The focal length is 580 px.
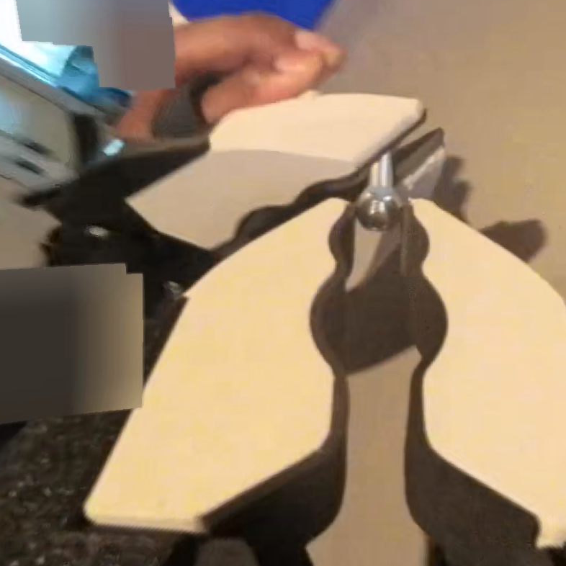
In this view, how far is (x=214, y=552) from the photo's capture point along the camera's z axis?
0.205ft

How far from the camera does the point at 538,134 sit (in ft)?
0.681

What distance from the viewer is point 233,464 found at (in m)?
0.071

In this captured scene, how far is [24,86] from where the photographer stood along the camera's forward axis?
164.59 inches

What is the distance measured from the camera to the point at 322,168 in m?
0.147
